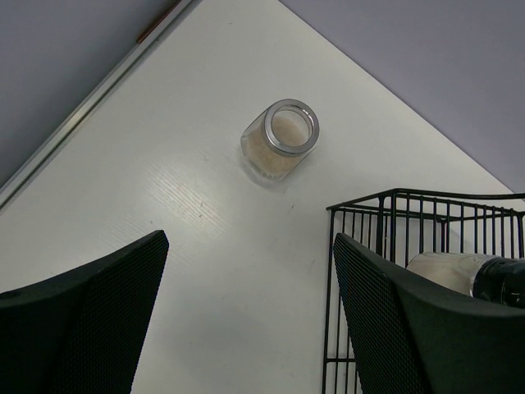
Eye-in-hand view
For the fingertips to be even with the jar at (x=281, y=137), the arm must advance 21 centimetres.
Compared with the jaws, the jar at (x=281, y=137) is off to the right.
